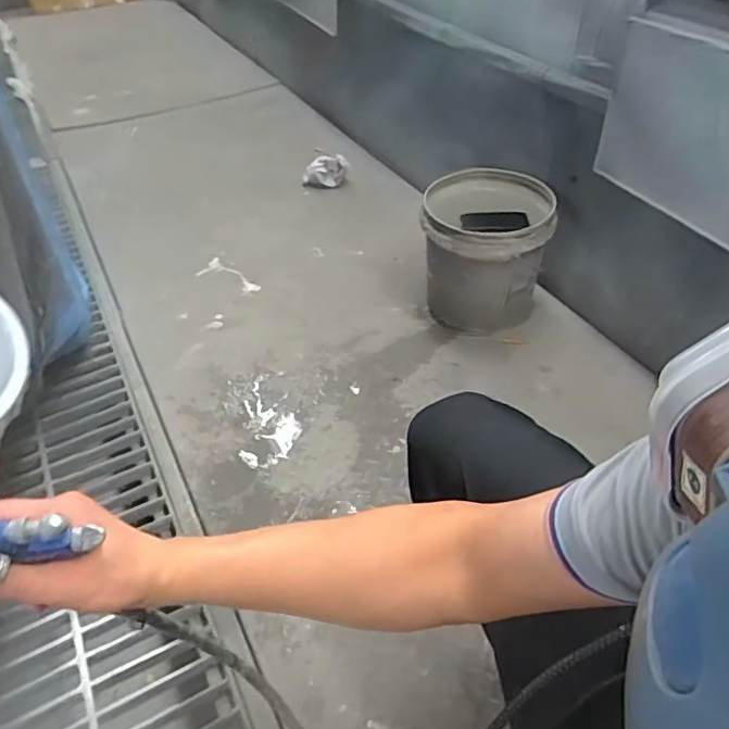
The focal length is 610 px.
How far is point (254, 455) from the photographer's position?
44.60 inches

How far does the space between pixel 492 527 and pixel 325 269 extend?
4.220ft

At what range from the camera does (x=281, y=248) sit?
1.65 metres

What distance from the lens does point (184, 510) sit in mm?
1044

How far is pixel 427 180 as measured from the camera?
1.99 m

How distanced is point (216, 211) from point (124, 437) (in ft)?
2.67

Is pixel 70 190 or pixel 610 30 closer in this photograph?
pixel 610 30

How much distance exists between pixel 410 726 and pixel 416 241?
1.14 m

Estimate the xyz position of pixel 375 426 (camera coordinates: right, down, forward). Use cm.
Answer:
(2.1, 11.8, 116.4)

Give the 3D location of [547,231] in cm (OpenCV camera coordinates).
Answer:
(36.2, -26.3, 121.0)

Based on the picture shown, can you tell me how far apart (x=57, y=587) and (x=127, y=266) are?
129.6 cm

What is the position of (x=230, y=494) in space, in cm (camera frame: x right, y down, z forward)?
(-22.8, 22.3, 103.9)

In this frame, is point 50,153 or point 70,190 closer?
point 70,190

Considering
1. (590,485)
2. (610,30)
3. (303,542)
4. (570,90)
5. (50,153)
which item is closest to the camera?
(590,485)

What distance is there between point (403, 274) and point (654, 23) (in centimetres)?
78.9

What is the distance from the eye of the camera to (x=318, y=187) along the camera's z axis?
1.92 m

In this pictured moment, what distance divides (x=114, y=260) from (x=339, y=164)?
2.454 feet

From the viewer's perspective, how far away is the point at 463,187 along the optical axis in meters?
1.36

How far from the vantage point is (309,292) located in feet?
5.27

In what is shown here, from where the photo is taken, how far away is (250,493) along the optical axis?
3.426 feet

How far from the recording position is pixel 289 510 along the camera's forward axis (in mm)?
1038

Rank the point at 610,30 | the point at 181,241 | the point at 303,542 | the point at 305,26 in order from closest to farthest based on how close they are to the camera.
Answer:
the point at 303,542
the point at 610,30
the point at 181,241
the point at 305,26

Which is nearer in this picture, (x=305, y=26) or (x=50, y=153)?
(x=305, y=26)
